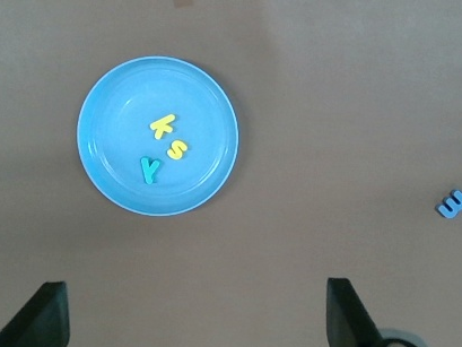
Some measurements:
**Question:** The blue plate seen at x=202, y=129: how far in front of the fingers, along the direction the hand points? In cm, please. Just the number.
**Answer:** 39

